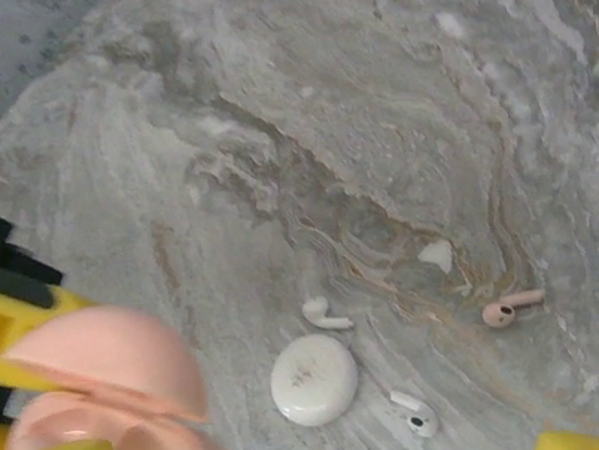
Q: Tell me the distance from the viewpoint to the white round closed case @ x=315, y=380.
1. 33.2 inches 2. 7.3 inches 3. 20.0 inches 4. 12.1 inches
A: 4
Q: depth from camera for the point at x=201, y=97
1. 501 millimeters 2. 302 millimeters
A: 1
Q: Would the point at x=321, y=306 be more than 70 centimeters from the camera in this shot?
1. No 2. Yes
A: 1
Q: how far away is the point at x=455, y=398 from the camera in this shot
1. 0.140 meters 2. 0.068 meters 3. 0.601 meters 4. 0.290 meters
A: 4
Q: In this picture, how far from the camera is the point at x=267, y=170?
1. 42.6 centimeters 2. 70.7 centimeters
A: 1
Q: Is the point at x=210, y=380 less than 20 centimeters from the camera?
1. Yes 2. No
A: 2
